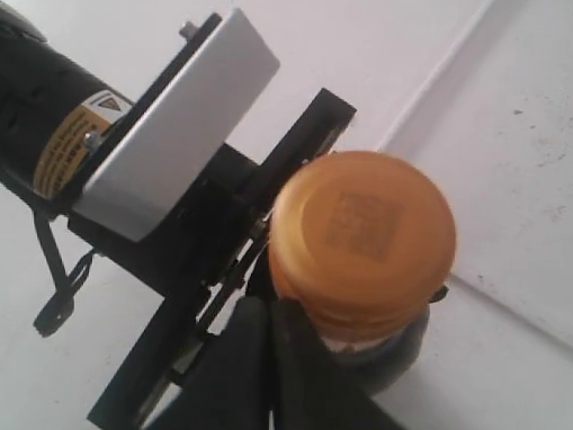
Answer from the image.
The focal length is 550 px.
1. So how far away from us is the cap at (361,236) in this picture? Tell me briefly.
Estimated at 11.8 cm.
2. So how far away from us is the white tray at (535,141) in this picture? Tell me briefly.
Estimated at 40.2 cm.
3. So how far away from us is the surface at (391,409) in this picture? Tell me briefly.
Estimated at 34.0 cm.
